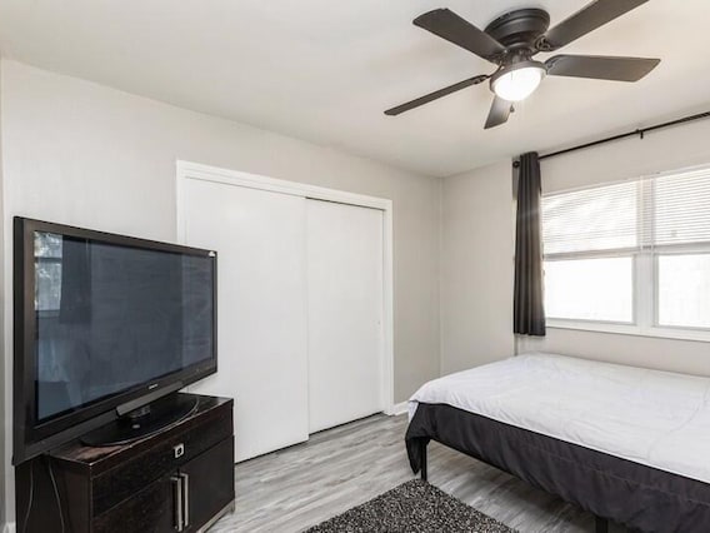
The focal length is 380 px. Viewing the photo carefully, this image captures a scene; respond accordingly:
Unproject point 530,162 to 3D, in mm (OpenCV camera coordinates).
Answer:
(1564, -931, 3387)

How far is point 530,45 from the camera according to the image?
5.29 ft

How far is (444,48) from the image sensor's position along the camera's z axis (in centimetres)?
185

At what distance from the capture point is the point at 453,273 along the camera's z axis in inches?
162

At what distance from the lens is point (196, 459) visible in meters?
1.89

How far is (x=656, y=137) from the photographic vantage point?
2.82 meters

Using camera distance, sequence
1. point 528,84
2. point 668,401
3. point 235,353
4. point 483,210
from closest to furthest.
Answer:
point 528,84 < point 668,401 < point 235,353 < point 483,210

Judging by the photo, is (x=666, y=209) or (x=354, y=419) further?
(x=354, y=419)

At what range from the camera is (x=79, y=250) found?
1.50 meters

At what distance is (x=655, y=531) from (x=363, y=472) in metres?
1.63

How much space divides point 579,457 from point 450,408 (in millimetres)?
714

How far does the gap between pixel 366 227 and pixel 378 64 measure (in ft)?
5.83

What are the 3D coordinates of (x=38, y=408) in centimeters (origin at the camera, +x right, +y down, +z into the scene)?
(-111, 50, 131)

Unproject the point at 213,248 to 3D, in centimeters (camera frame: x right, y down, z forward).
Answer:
(-99, -13, 261)

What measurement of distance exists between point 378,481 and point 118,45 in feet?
9.45

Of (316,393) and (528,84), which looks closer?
(528,84)

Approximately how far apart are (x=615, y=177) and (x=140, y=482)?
12.1 feet

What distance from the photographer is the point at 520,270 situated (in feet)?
11.3

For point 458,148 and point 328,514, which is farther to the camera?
point 458,148

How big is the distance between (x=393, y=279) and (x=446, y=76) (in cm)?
201

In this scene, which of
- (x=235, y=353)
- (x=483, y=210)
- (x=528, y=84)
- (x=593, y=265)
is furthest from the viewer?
(x=483, y=210)

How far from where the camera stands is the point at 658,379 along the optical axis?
247 cm

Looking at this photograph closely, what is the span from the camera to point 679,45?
6.19 feet
